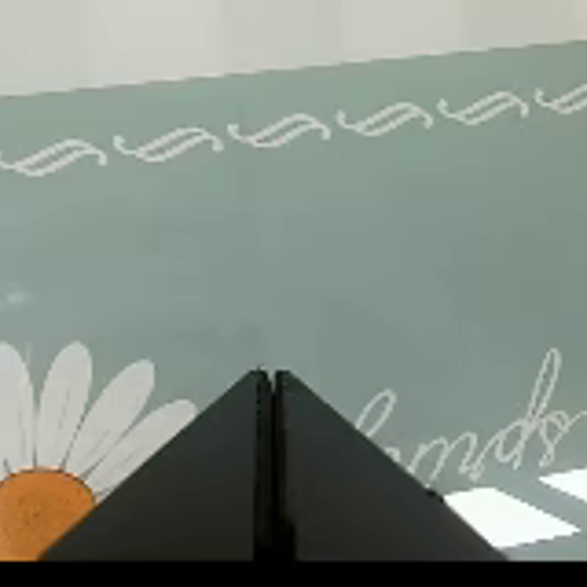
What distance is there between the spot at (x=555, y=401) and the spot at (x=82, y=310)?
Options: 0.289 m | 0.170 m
0.170 m
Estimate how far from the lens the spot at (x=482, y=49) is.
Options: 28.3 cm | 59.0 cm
28.3 cm
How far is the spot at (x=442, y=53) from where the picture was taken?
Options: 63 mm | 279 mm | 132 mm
279 mm
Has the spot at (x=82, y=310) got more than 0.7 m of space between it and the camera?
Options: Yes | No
No
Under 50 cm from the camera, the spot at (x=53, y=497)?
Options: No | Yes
Yes
